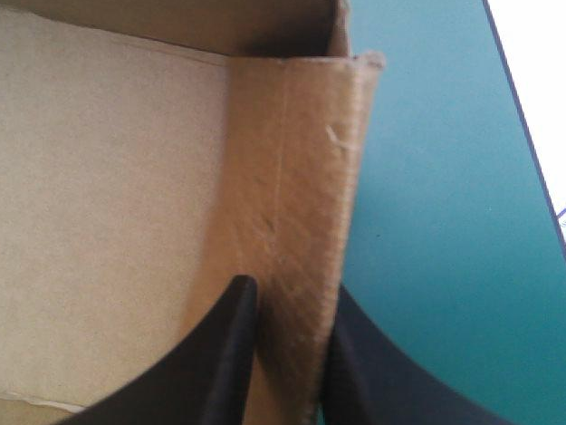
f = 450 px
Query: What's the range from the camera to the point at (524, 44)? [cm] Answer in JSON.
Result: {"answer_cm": 19.7}
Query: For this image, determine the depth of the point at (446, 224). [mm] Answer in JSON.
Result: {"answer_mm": 210}
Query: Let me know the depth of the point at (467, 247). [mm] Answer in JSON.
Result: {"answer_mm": 212}
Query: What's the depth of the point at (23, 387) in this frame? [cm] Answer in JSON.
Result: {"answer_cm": 22.1}
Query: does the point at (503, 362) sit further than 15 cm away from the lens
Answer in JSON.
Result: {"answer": true}
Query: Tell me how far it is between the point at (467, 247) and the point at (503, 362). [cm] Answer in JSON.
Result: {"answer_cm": 6.1}
